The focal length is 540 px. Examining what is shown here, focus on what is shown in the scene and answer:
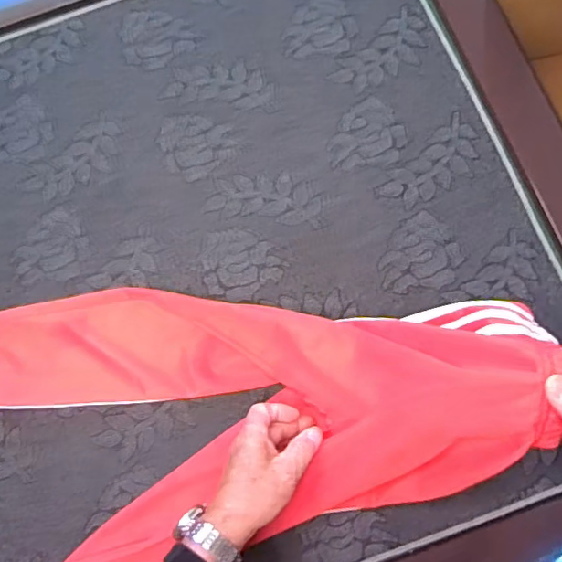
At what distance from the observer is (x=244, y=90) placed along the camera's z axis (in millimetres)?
715

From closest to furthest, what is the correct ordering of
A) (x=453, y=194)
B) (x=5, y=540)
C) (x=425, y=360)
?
(x=425, y=360) < (x=5, y=540) < (x=453, y=194)

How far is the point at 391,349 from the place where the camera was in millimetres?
526

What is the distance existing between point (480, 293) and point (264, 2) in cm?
48.1

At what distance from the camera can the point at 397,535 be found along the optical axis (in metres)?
0.59

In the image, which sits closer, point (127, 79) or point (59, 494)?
point (59, 494)

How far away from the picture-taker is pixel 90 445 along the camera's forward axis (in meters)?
0.60

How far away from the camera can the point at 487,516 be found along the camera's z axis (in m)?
0.60

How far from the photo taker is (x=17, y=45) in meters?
0.72

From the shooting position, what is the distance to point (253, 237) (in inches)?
26.34

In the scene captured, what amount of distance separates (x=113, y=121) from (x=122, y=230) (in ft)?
0.51

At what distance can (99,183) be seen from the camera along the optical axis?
68.5cm

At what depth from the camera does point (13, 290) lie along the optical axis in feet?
2.13

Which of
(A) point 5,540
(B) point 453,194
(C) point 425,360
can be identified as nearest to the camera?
(C) point 425,360

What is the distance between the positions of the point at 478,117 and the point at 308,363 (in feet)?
1.30

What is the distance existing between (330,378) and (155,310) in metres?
0.22

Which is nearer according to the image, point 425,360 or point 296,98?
point 425,360

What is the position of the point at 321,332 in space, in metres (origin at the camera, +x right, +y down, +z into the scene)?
(0.040, 0.055, 0.567)

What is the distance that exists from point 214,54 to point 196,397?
1.492ft

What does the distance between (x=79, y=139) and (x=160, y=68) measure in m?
0.15

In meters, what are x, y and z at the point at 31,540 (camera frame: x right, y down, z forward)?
(-0.284, 0.294, 0.574)

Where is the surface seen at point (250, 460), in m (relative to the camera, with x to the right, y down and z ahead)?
(-0.030, 0.169, 0.495)
